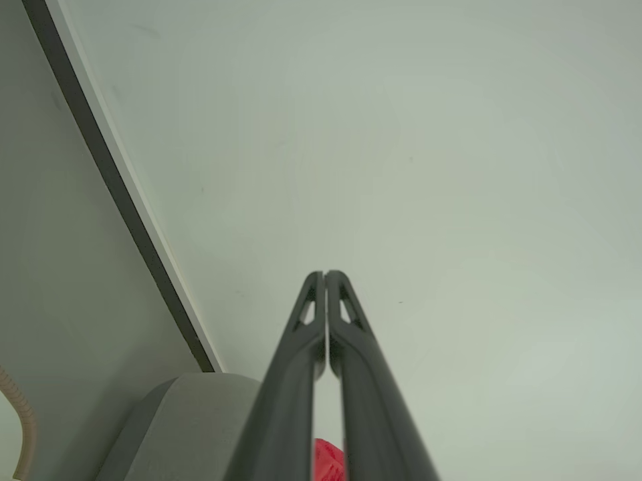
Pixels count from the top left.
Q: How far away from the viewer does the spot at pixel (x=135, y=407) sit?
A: 68.1 cm
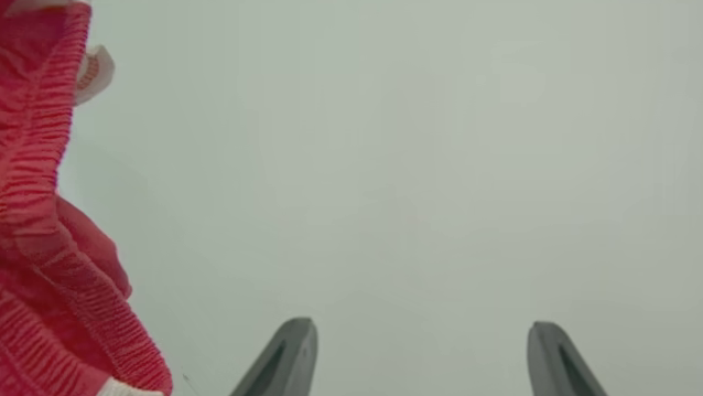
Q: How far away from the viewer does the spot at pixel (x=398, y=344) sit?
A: 73.8 cm
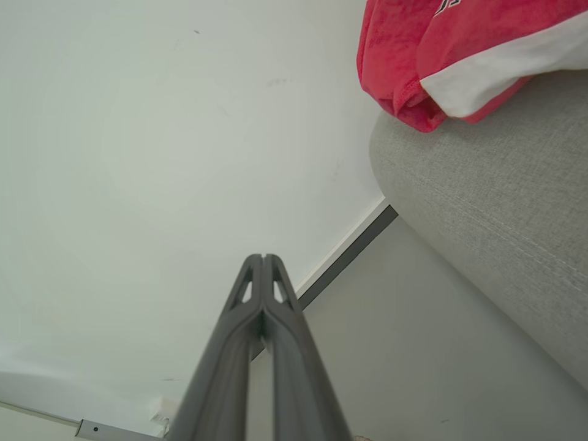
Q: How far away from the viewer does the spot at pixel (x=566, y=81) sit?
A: 19.8 cm
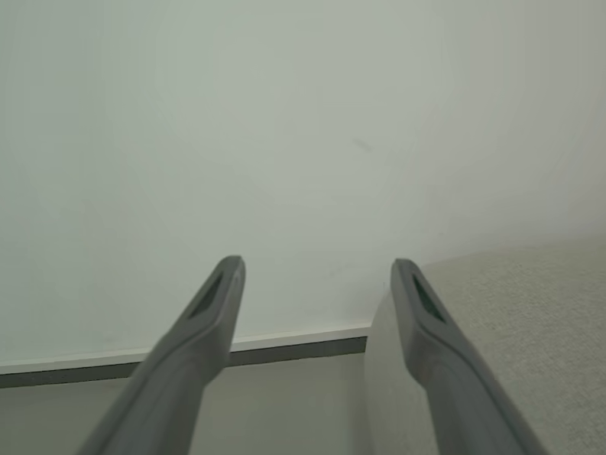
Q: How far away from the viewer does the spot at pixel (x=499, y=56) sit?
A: 55.3 cm
